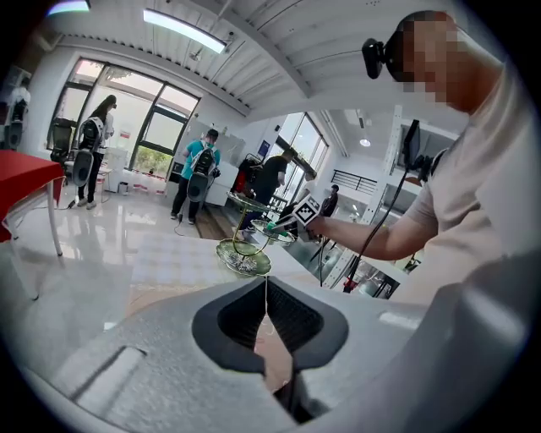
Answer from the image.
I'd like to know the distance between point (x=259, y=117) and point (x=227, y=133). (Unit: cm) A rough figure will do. Just about 83cm.
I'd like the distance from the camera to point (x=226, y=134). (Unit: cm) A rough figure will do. Maybe 258cm.
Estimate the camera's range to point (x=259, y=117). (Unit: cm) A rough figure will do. Estimated at 259cm.
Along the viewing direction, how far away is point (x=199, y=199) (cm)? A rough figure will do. Looks like 192cm.
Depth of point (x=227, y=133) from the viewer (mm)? Around 2595mm.
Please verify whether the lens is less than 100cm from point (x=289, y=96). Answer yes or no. No.
